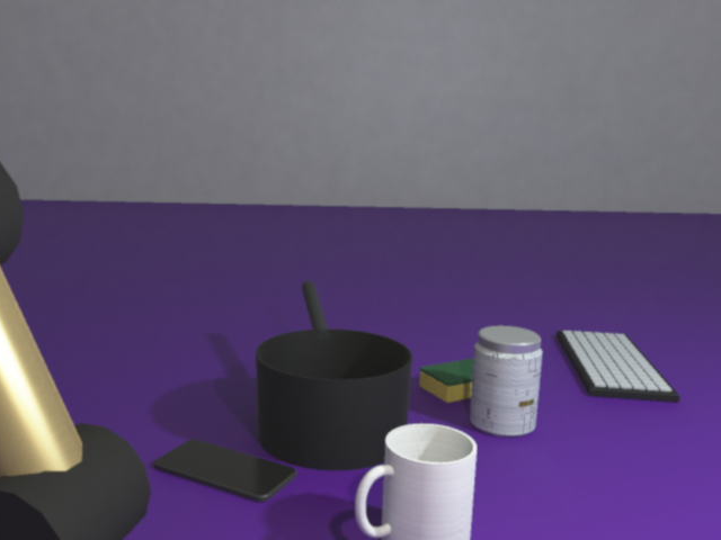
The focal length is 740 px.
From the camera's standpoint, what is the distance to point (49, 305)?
1.512 m

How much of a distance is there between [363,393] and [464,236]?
171.2cm

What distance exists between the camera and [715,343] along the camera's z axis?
1427mm

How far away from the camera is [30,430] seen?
21.08 inches

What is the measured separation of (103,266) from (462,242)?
3.700 ft

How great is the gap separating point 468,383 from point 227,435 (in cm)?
36.8

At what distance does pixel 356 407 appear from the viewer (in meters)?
0.857

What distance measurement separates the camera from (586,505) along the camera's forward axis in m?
0.822

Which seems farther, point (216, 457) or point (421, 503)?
point (216, 457)

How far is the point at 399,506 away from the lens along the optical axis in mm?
692

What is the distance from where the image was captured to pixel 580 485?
2.840 ft

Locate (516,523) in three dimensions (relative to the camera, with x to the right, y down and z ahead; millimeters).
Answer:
(163, 266, 779)

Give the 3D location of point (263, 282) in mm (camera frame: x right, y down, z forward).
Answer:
(-236, 31, 1771)

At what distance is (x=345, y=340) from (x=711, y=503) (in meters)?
0.485

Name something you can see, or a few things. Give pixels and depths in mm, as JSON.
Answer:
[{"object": "jar", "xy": [506, 381], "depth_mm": 960}, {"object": "mug", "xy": [423, 486], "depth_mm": 676}, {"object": "phone", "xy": [227, 469], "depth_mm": 846}, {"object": "pot", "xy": [330, 407], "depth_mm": 852}]

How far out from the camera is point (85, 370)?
1156 mm
